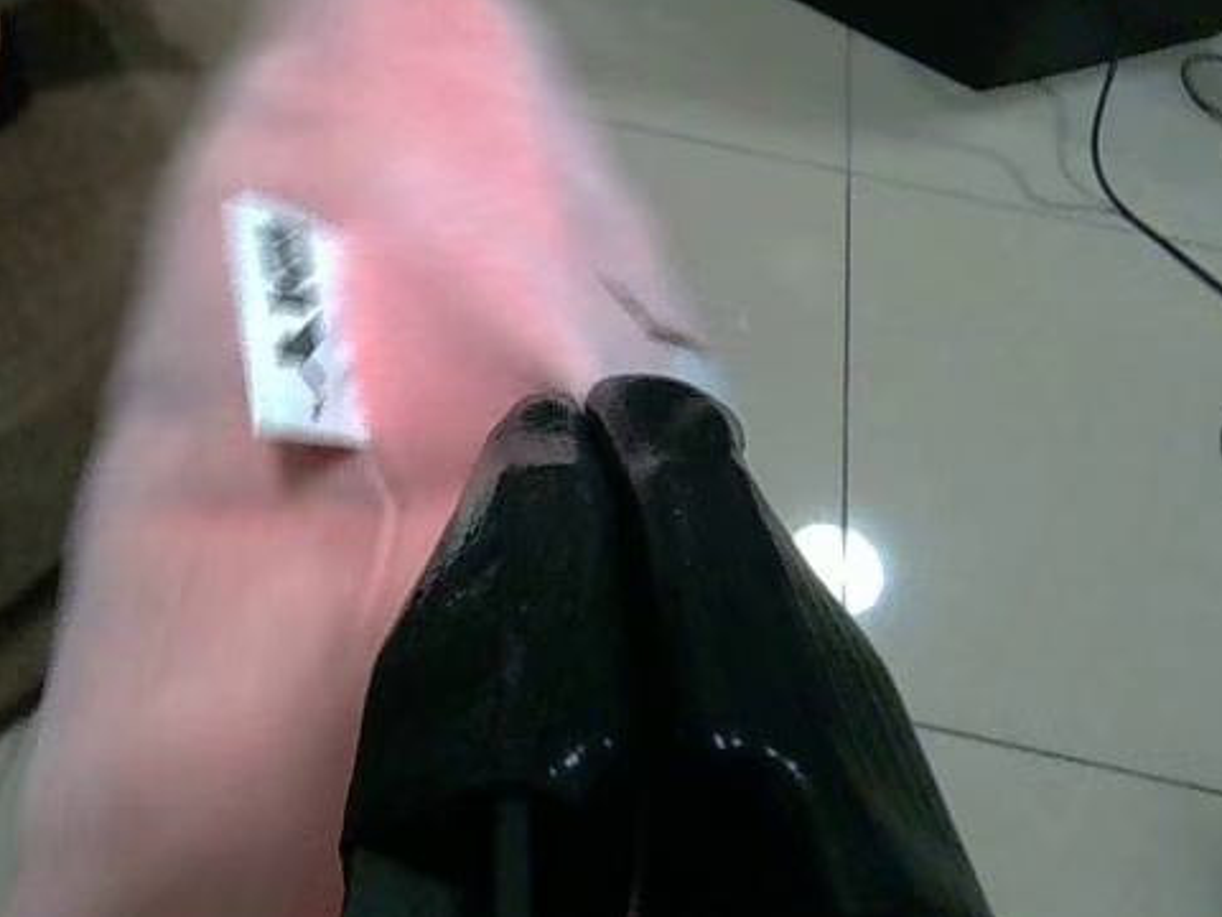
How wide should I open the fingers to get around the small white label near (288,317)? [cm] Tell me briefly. The small white label near (288,317) is approximately 1.4 cm in width.
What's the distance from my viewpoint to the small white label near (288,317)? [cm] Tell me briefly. The camera is separated from the small white label near (288,317) by 13.2 cm.
